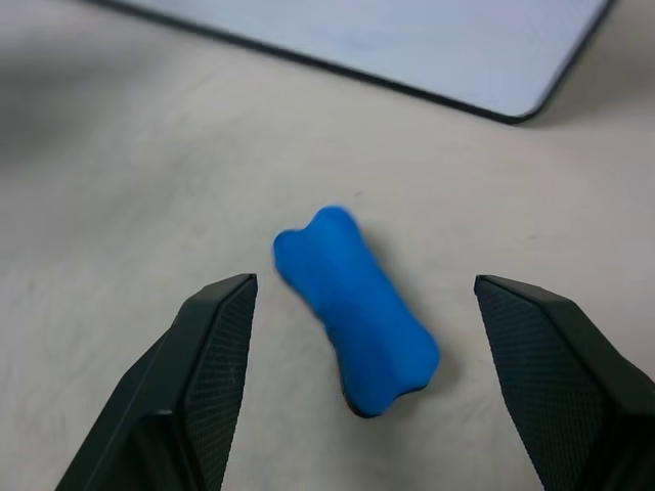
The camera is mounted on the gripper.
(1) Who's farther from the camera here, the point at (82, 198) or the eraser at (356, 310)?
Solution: The point at (82, 198).
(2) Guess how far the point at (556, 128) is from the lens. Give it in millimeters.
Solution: 201 mm.
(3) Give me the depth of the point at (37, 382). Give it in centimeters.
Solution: 13.6 cm.
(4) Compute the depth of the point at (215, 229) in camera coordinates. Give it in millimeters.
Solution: 170 mm.
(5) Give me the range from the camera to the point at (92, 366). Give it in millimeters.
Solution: 141 mm.
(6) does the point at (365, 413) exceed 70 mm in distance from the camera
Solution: Yes.
